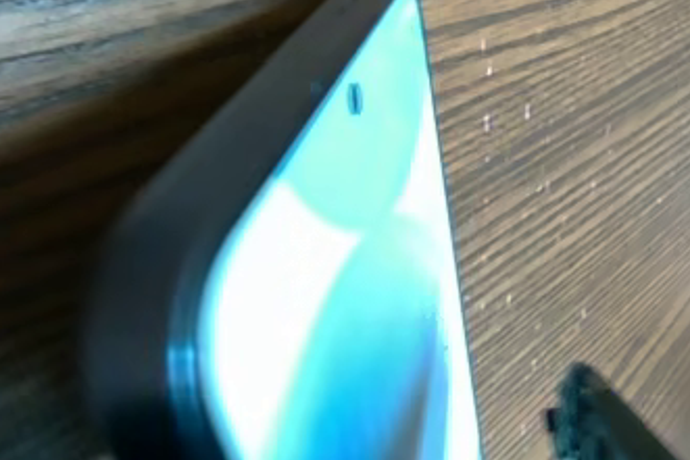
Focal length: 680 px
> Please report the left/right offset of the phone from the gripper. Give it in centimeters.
1 cm left
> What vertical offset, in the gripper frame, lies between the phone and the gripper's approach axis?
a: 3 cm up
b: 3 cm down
a
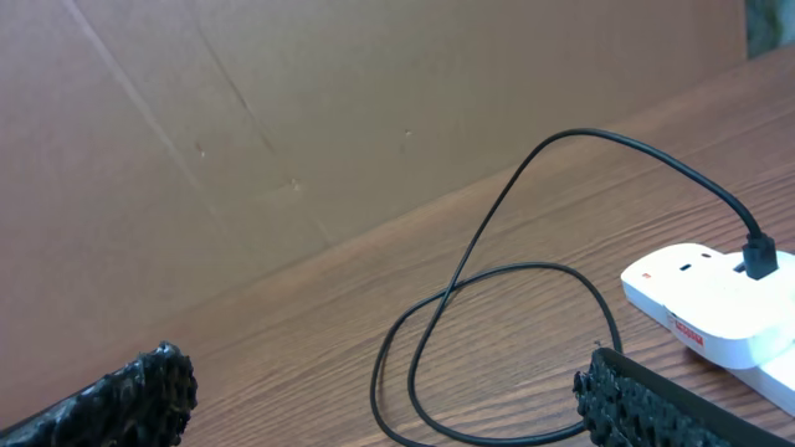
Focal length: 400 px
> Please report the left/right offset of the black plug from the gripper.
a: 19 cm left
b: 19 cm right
b
